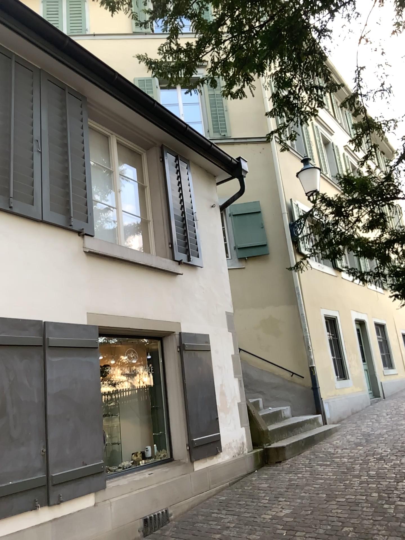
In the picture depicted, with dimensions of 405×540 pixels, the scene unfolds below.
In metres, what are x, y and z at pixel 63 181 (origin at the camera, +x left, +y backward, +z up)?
(1.37, -4.44, 0.85)

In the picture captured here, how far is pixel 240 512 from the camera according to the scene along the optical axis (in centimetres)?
448

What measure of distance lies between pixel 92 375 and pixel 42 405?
0.59 metres

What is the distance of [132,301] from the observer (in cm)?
495

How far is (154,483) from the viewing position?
451 centimetres

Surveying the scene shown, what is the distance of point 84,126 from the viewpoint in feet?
16.1

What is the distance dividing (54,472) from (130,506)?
987 millimetres

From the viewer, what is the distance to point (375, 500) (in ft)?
14.5

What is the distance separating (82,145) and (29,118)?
2.16 ft

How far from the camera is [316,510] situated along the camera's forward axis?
14.1 feet

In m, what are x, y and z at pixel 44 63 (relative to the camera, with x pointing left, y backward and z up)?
(1.56, -4.45, 2.01)

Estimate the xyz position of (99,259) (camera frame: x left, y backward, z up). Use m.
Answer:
(1.07, -4.63, 0.09)

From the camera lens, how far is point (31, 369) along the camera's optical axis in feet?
11.9

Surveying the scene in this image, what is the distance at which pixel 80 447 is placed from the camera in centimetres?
382

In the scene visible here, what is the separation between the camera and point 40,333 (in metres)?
3.74

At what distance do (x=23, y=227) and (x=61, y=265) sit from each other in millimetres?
489
